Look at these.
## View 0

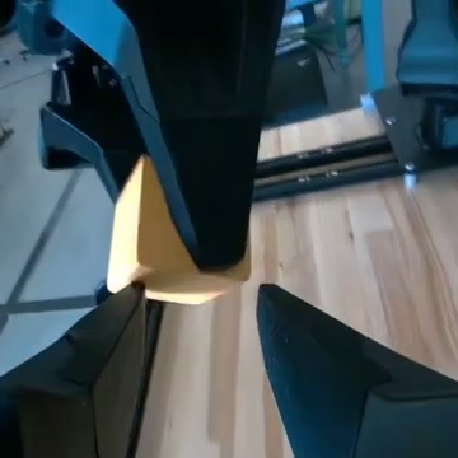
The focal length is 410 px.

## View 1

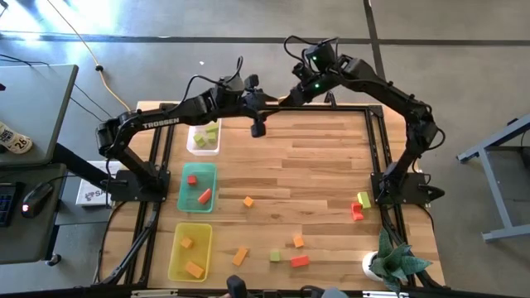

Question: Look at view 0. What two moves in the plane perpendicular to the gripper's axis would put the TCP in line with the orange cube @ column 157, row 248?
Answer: left: 0.5 inches, up: 0.7 inches

